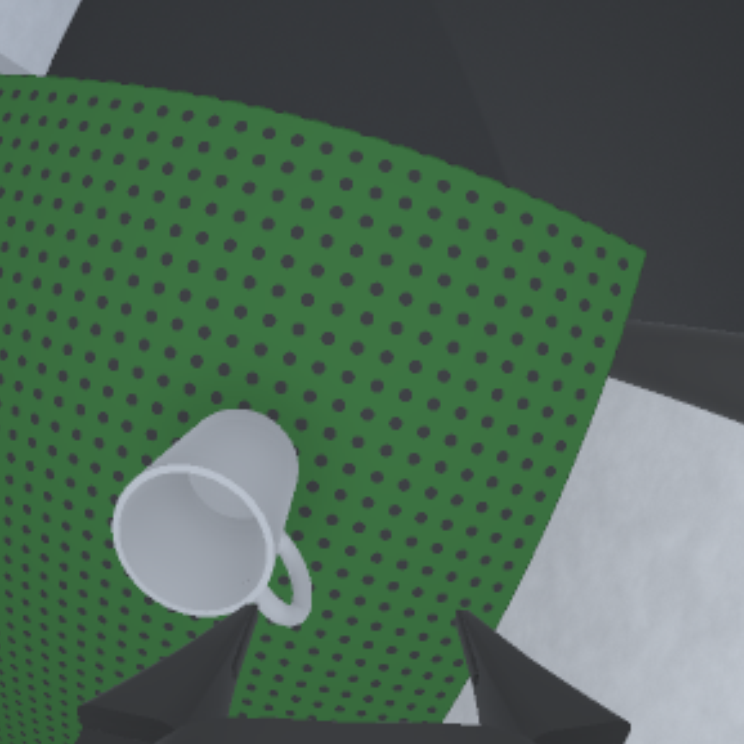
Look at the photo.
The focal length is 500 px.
### If we only count the gripper's forward direction, how far is the mug near x=209, y=526 from the fingertips?
A: 7 cm
B: 13 cm
C: 23 cm
D: 41 cm
B

### Which way is the mug near x=209, y=526 from the gripper, left or right?
A: right
B: left
B

### Which way must you shift to be aligned with the point at x=312, y=467: left or right?
A: left
B: right
A

